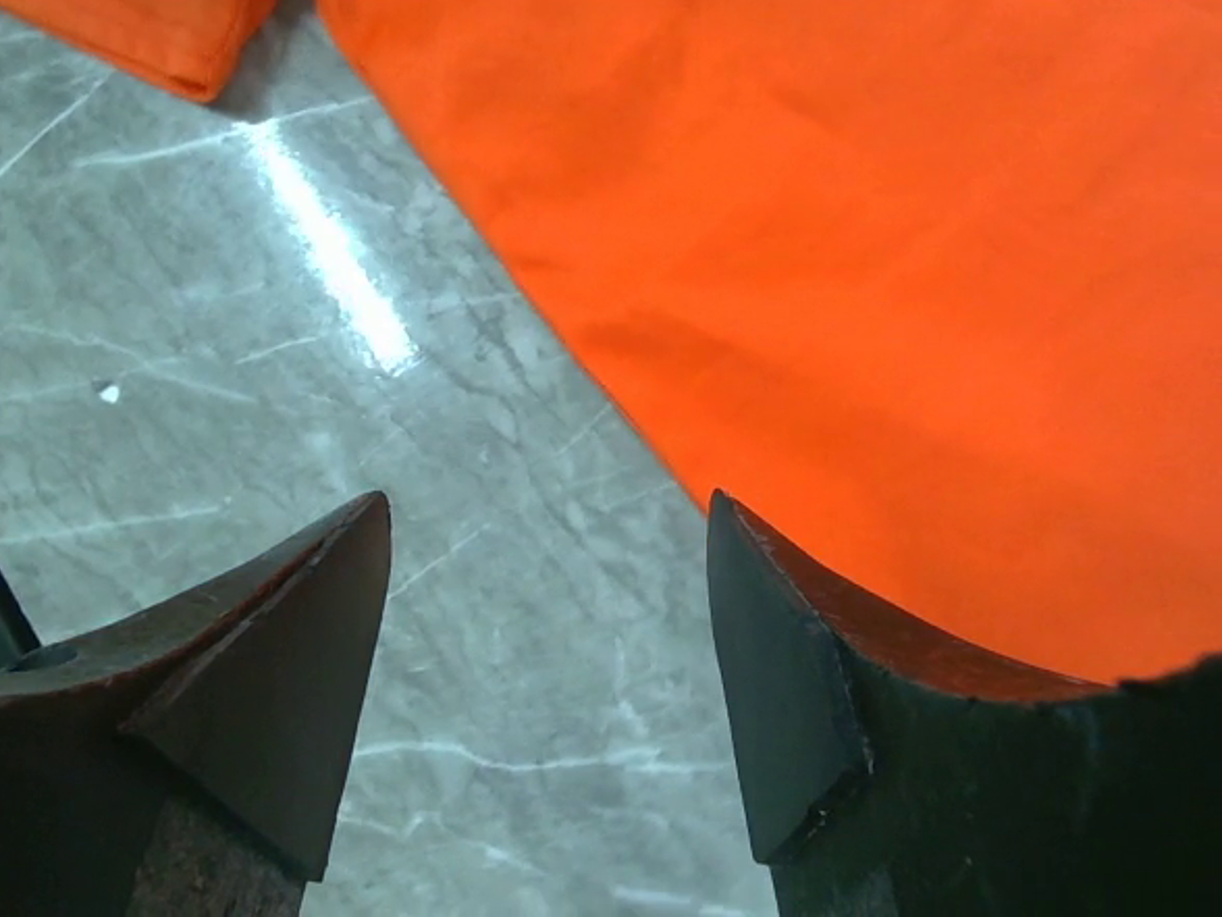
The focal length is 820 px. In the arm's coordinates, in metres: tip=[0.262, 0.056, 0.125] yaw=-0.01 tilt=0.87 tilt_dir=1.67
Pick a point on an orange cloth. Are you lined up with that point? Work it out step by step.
Orange cloth: pixel (855, 190)
Going straight down, the gripper lands at: (604, 468)
Gap right in the picture ≈ 0.077 m
Gap up in the picture ≈ 0.086 m
Picture right, in the arm's axes = (cos(yaw), sin(yaw)) = (cos(-0.01), sin(-0.01)) = (1.000, -0.010)
Picture up, in the arm's axes = (-sin(yaw), cos(yaw)) = (0.010, 1.000)
Move = gap right × picture right + gap up × picture up = 0.077 × (1.000, -0.010) + 0.086 × (0.010, 1.000) = (0.078, 0.085) m
Goal = tip + move = (0.262, 0.056) + (0.078, 0.085) = (0.340, 0.141) m
Distance to move = √(0.078² + 0.085²) = 0.115 m
Lined up (within 0.02 m)? 0.115 ≥ 0.02, so no
